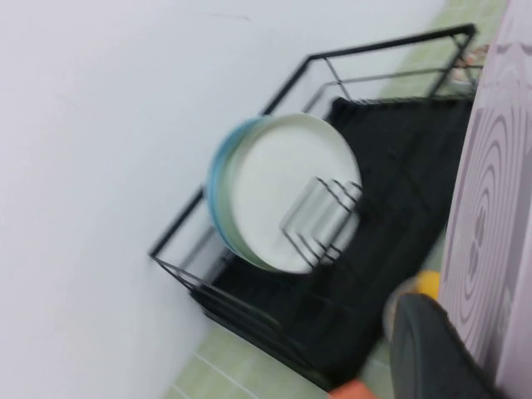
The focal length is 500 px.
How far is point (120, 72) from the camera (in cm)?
62.8
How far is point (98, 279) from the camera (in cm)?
65.0
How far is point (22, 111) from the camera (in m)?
0.573
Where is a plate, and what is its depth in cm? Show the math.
Pixel: (296, 149)
Endpoints: (250, 248), (326, 123)
Size in the image = √((326 − 250)² + (248 − 123)²) = 146 px
Physical size ≈ 18.0 cm
Depth = focal length × physical size / size in the image = 500 × 18.0 / 146 = 61.6 cm
